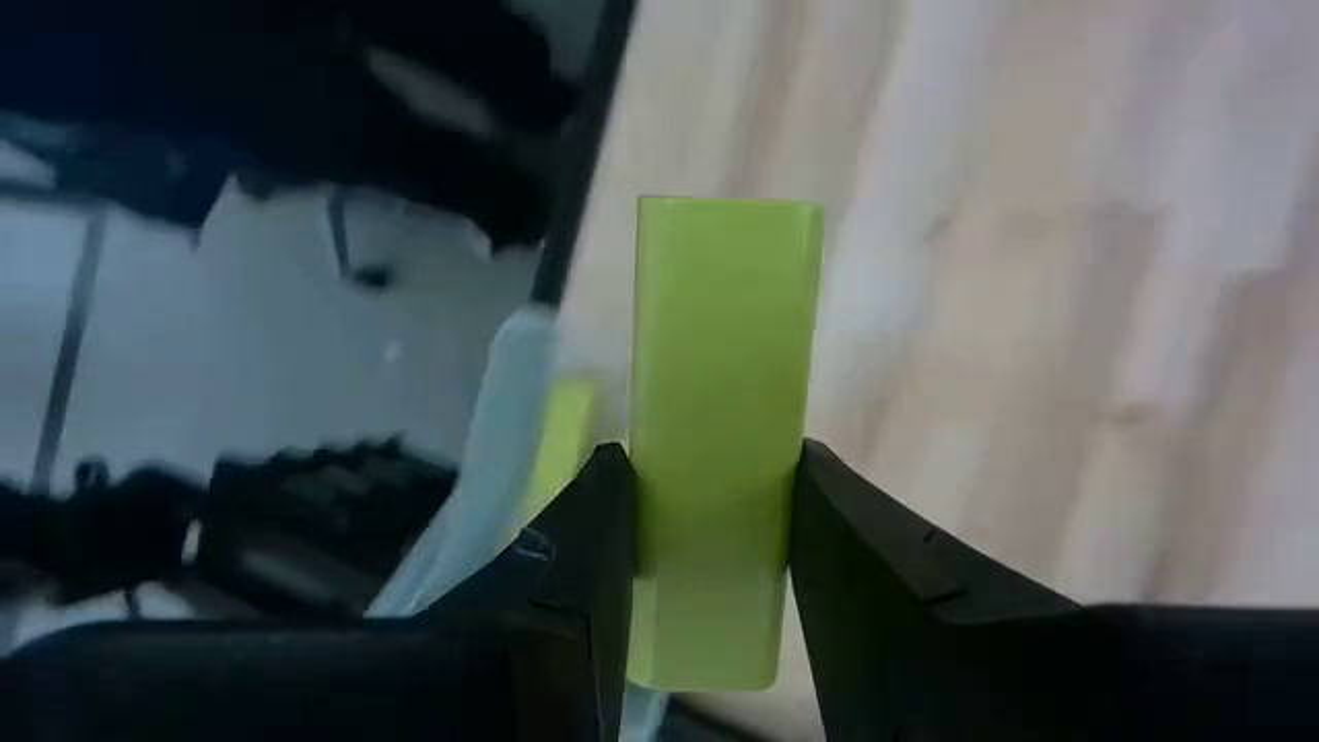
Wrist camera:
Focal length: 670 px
The yellow-green block near (726, 250): how wide (centimetres)?

2.2 centimetres.

Check the length of the yellow-green block near (726, 250).
[a] 6.8 centimetres
[b] 4.2 centimetres

a

